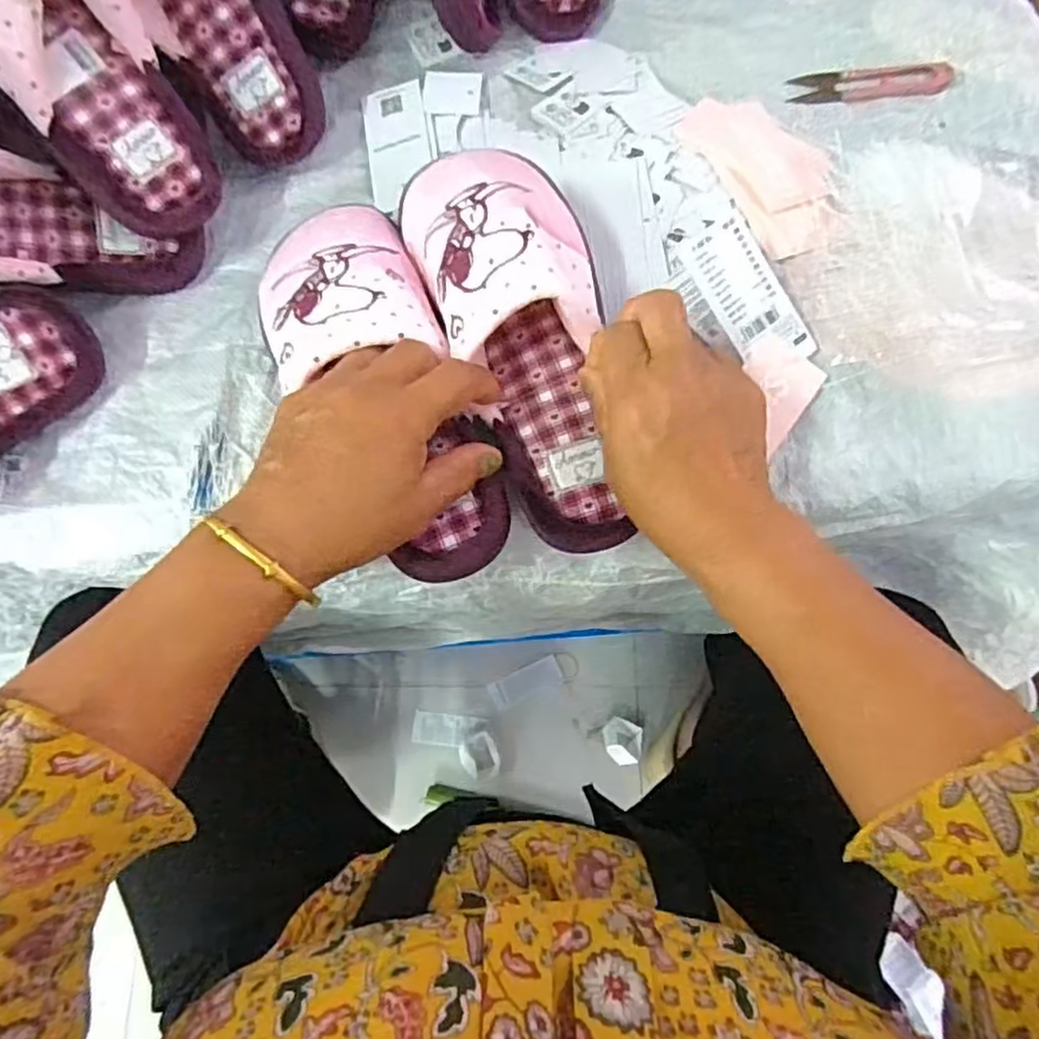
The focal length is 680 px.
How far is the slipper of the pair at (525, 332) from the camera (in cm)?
36.9
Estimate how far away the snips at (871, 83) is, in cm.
46.7
